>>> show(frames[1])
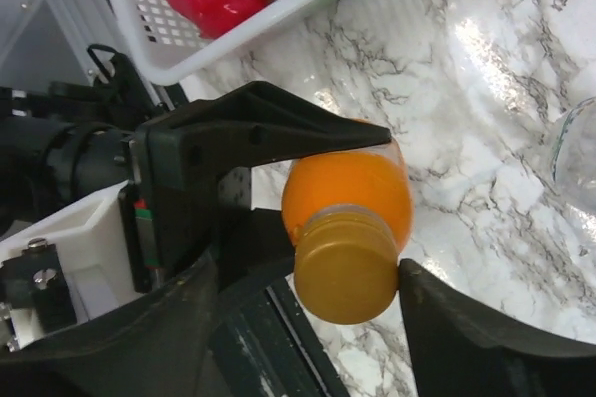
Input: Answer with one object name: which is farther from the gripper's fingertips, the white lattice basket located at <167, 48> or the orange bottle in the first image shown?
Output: The white lattice basket.
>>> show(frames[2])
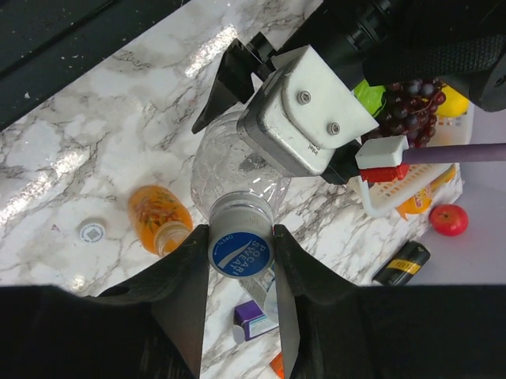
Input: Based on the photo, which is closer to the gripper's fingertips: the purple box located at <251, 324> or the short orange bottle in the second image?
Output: The short orange bottle.
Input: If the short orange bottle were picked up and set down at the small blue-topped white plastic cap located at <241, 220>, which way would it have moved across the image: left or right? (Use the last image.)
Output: Right.
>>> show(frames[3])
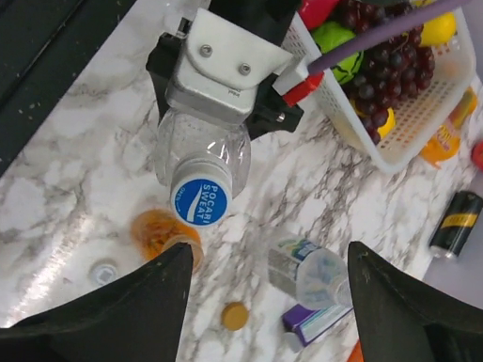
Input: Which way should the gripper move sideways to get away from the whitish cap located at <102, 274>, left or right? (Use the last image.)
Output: Right.
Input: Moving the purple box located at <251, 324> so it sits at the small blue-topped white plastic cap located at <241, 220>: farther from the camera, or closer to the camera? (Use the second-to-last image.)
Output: Closer.
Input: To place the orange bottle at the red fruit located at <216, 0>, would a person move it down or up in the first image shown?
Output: Up.
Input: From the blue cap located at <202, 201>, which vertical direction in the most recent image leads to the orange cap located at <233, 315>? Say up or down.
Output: Down.
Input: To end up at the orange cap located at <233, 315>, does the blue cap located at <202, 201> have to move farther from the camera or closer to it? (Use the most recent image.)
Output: Farther.
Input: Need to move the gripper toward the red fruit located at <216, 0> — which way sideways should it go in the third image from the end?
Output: Left.
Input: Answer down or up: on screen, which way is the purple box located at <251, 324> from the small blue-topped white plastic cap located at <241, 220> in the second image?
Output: Down.
